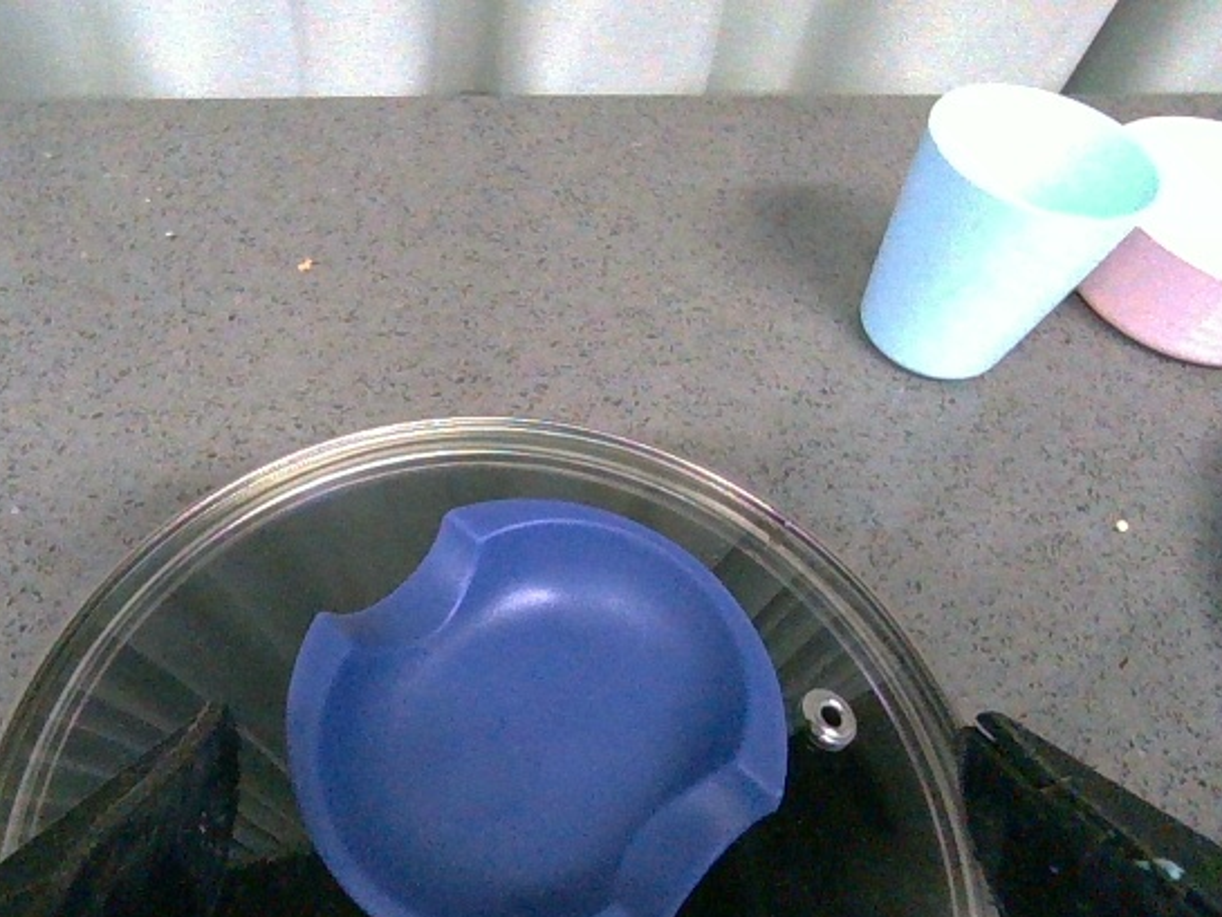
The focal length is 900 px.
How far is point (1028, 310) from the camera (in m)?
0.308
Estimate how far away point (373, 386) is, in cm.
31.0
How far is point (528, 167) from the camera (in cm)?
39.6
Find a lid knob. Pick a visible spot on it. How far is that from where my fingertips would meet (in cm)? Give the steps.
Where the fingertips would meet: at (587, 739), depth ≈ 10.2 cm
Lid knob: at (532, 729), depth ≈ 10.7 cm
Ahead = object depth − fingertip depth = 10.7 − 10.2 = 0.5 cm
Right of the fingertips ≈ -0.6 cm
Down from the fingertips ≈ 0.0 cm
Distance = √(ahead² + right² + down²) = √(0.5² + (-0.6)² + 0.0²) = 0.8 cm
